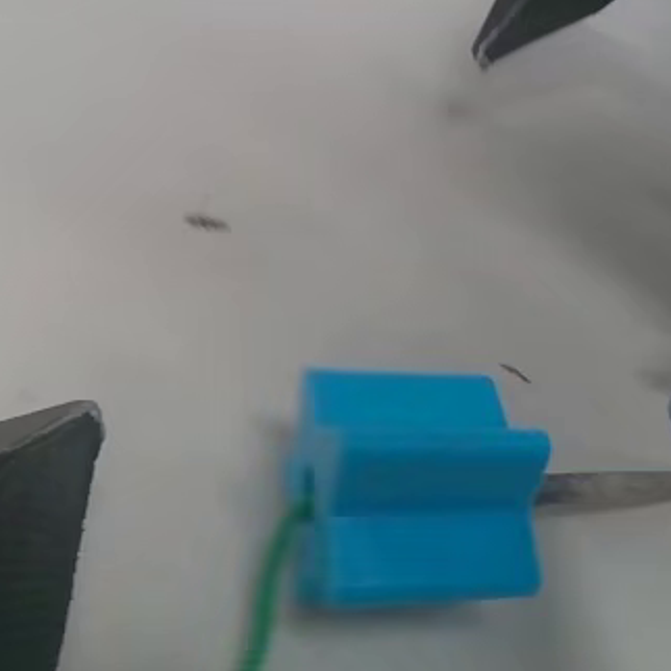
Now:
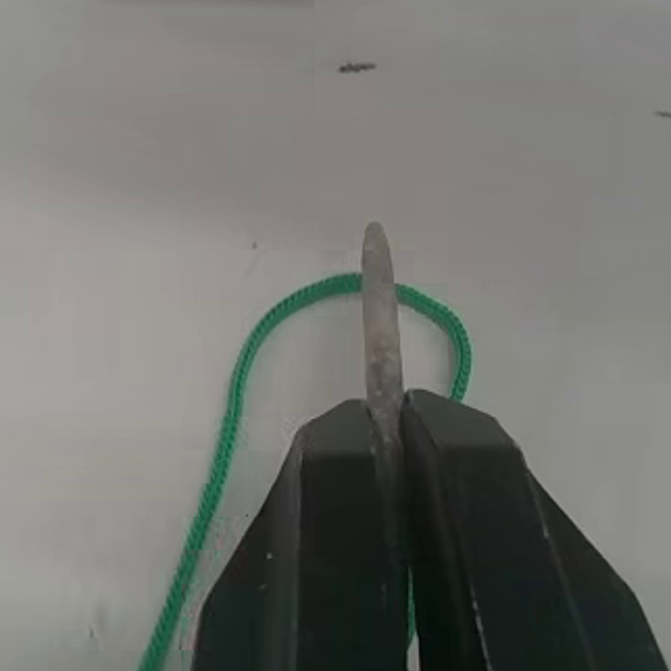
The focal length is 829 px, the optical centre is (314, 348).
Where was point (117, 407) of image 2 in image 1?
out of view
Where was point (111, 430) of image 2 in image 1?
out of view
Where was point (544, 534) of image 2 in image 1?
on the gripper
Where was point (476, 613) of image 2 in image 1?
on the gripper
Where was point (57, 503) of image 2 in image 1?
out of view
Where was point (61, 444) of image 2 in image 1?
out of view
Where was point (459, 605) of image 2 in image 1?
on the gripper
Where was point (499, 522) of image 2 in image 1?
on the gripper
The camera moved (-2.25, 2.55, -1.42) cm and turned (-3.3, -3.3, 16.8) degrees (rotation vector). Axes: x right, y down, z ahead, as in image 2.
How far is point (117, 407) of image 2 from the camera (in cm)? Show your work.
In image 1: out of view, so can't triangulate
Depth by eye ≈ 13.0 cm
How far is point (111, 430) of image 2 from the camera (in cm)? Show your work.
In image 1: out of view, so can't triangulate
Depth by eye ≈ 12.8 cm
